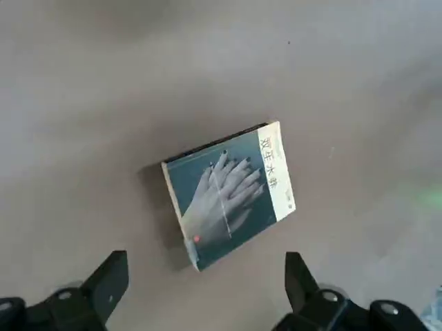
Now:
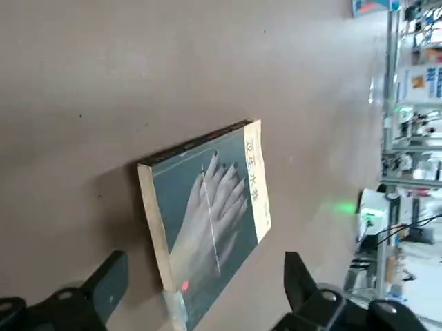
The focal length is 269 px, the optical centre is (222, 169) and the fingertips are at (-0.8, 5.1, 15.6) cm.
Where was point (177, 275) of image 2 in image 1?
[189, 231]
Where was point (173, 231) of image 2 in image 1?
[184, 203]
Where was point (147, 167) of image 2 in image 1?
[164, 164]
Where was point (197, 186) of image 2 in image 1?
[207, 175]
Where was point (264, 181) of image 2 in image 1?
[285, 171]
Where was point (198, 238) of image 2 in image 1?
[207, 210]
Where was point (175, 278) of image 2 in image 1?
[188, 232]
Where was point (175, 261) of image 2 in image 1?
[187, 222]
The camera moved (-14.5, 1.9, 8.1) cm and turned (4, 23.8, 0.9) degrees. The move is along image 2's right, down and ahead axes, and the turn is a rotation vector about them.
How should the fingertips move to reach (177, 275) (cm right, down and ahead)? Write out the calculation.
Same point in image 1: (189, 231)
Lens distortion: small
Without the rotation = (189, 231) rotated by (-4, -23.8, -0.9) degrees = (61, 264)
Parallax in x = 61 - 177 = -116 px
Pixels from centre = 61 - 222 = -161 px
Depth = (focal length * move right - pixels from centre * move ahead) / parallax = (269 * (-14.5) - (-161) * 8.1) / (-116) = (-3900.5 - (-1304.1)) / (-116) = -2596.4 / (-116) = 22.4 cm
Right of the camera = (x - centre x) * depth / focal length = (177 - 222) * 22.4 / 269 = -3.7 cm
Down from the camera = (y - centre y) * depth / focal length = (275 - 169) * 22.4 / 269 = 8.8 cm
Offset = (right, down, depth) - fingertips = (-3.7, 8.8, 22.4) - (-0.8, 5.1, 15.6) = (-2.9, 3.7, 6.8) cm
Between the fingers? no
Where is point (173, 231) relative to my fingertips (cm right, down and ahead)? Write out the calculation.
Same point in image 1: (184, 203)
Lens distortion: small
Without the rotation = (184, 203) rotated by (-4, -23.8, -0.9) degrees = (54, 232)
Parallax in x = 54 - 173 = -119 px
Pixels from centre = 54 - 222 = -168 px
Depth = (focal length * move right - pixels from centre * move ahead) / parallax = (269 * (-14.5) - (-168) * 8.1) / (-119) = (-3900.5 - (-1360.8)) / (-119) = -2539.7 / (-119) = 21.3 cm
Right of the camera = (x - centre x) * depth / focal length = (173 - 222) * 21.3 / 269 = -3.9 cm
Down from the camera = (y - centre y) * depth / focal length = (231 - 169) * 21.3 / 269 = 4.9 cm
Offset = (right, down, depth) - fingertips = (-3.9, 4.9, 21.3) - (-0.8, 5.1, 15.6) = (-3.1, -0.2, 5.7) cm
Between the fingers? no
